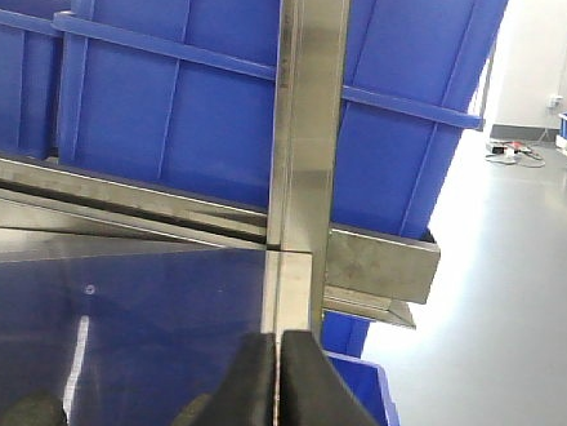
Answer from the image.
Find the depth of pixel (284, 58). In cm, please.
Depth: 60 cm.
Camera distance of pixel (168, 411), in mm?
Roughly 400 mm.
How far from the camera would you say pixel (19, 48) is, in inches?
Pixel (19, 48) sits about 29 in away.
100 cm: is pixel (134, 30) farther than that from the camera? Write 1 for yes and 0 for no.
0
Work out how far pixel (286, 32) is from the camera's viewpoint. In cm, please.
It's roughly 59 cm from the lens.
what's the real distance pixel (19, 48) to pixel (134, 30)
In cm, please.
About 15 cm, straight-line.
